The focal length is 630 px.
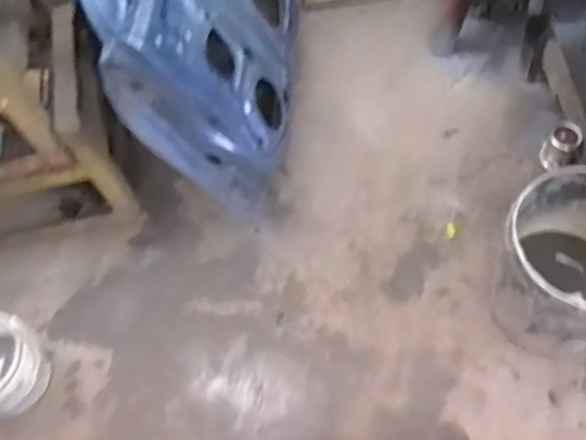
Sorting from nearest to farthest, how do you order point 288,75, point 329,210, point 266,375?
1. point 266,375
2. point 329,210
3. point 288,75

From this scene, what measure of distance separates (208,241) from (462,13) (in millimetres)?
966

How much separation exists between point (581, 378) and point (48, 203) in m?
1.32

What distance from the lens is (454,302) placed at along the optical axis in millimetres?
1434

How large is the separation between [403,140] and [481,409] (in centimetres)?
72.6

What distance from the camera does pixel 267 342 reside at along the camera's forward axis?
1473mm

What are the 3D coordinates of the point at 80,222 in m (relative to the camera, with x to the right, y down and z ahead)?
(-0.541, 0.004, 1.690)

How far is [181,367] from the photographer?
1476mm

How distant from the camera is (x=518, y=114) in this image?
5.498 feet

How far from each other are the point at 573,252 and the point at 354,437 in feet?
2.01

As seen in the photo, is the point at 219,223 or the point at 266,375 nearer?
the point at 266,375

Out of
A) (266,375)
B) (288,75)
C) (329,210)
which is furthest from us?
(288,75)

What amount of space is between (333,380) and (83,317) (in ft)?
2.00

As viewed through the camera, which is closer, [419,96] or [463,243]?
[463,243]

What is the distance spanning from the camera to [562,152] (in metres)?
1.41

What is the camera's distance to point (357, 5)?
1902 mm

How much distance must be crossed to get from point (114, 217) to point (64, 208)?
0.12 metres

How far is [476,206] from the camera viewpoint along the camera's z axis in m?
1.54

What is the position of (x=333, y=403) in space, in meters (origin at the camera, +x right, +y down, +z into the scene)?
(0.094, 0.405, 1.396)

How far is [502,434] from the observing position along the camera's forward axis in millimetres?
1286

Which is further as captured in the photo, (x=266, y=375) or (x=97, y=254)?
(x=97, y=254)

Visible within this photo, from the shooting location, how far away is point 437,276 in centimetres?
145.8

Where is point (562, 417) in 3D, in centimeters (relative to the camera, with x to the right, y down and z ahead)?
(57.5, 42.0, 129.0)
